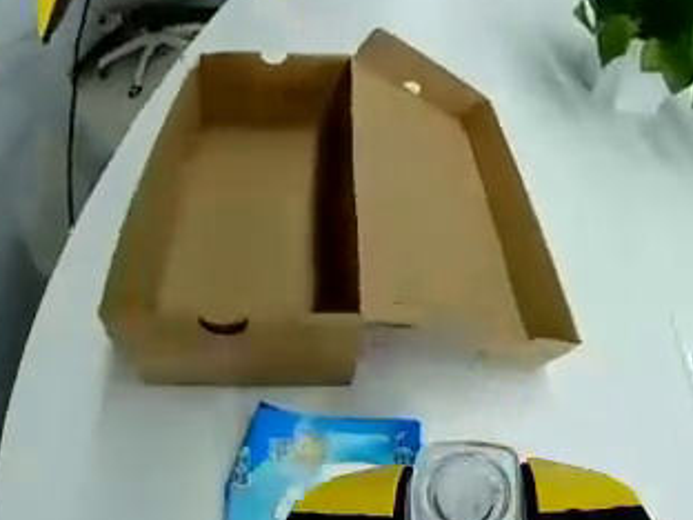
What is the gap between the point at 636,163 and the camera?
507mm

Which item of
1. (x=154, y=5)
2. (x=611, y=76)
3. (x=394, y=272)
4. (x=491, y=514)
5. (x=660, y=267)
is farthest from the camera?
(x=154, y=5)

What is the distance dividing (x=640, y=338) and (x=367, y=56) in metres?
0.366

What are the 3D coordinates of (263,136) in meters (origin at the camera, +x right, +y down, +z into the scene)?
(-0.090, -0.126, 0.472)

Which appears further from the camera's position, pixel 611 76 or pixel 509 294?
pixel 611 76

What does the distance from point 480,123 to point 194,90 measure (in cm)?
29.3

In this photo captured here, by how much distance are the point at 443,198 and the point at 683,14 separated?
411mm

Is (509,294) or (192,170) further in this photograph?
(192,170)

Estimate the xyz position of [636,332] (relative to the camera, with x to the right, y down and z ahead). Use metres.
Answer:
(0.249, 0.065, 0.348)

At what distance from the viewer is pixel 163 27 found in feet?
6.744

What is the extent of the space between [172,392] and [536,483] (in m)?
0.276

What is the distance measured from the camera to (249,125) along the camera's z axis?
47.7cm

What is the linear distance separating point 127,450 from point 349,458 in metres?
0.157

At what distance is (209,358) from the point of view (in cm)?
27.5

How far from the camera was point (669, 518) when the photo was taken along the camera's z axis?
24.2 centimetres

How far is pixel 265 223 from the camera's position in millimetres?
400

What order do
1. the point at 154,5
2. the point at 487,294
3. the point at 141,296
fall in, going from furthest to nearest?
1. the point at 154,5
2. the point at 487,294
3. the point at 141,296

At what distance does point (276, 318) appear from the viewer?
0.244m

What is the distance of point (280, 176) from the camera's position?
1.434 feet

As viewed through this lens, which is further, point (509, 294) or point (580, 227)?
point (580, 227)

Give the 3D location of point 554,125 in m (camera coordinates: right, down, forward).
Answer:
(0.258, -0.175, 0.537)

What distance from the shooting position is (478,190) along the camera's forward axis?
16.55 inches

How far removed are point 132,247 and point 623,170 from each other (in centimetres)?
53.1
